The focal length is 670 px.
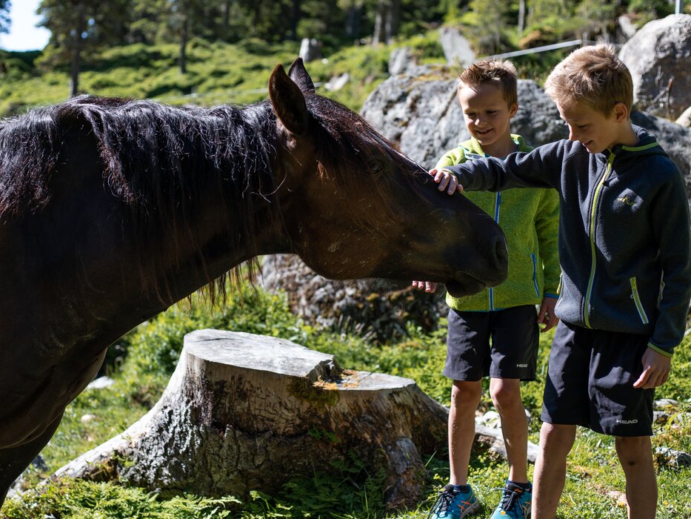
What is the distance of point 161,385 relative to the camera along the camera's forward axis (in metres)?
5.83

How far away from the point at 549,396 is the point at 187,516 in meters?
2.00

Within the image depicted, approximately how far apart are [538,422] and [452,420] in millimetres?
1503

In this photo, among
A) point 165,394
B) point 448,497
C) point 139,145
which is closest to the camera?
point 139,145

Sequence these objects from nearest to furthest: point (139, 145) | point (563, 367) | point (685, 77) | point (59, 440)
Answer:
point (139, 145) < point (563, 367) < point (59, 440) < point (685, 77)

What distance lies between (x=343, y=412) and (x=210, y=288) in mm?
1586

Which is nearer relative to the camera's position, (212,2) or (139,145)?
(139,145)

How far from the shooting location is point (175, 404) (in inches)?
149

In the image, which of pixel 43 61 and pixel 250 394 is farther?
pixel 43 61

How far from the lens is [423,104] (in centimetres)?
699

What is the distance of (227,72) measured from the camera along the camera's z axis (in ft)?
120

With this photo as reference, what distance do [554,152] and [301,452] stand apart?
208cm

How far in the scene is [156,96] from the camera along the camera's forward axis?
109ft

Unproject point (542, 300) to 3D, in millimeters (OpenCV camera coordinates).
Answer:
(953, 199, 3240)

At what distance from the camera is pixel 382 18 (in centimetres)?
3666

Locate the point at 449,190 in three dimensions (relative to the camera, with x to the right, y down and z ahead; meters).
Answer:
(0.36, -0.24, 2.30)

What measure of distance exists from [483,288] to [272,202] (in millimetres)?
831

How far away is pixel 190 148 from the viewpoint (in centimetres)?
214

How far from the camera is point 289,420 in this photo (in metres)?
3.67

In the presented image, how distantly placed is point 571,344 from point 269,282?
4688 mm

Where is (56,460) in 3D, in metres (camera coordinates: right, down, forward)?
(-2.08, 1.44, 4.77)

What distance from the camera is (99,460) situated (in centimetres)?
389

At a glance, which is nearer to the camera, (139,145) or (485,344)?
(139,145)
